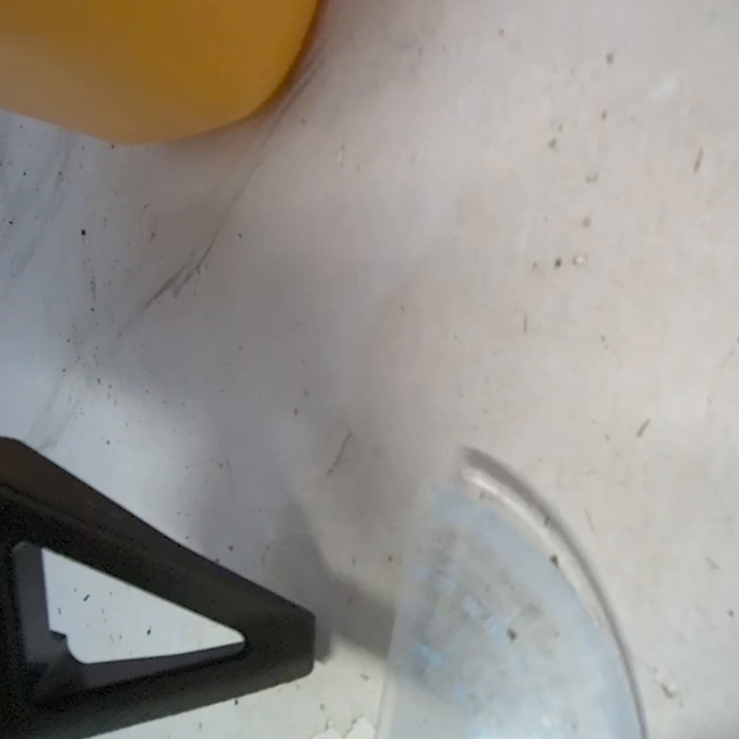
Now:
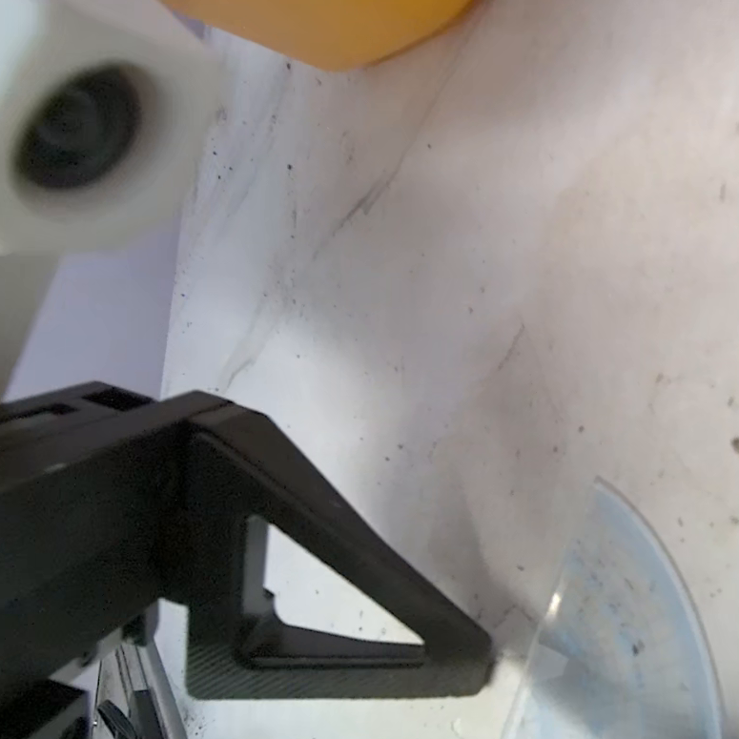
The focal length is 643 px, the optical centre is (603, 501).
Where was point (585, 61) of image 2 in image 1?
[391, 178]
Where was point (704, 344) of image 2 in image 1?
[520, 466]
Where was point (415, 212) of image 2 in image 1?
[229, 301]
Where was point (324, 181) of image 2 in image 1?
[126, 254]
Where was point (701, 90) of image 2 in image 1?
[500, 225]
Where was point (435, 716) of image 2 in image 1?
out of view
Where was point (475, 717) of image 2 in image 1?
out of view
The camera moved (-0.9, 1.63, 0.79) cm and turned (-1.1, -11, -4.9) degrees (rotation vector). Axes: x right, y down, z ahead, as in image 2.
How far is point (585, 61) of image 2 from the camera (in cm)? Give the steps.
Match in image 1: (391, 178)
Lens distortion: small, but non-square pixels can throw off triangulation
Estimated depth ≈ 13.6 cm
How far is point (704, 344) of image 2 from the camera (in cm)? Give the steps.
Match in image 1: (520, 466)
Lens distortion: small, but non-square pixels can throw off triangulation
Estimated depth ≈ 10.8 cm
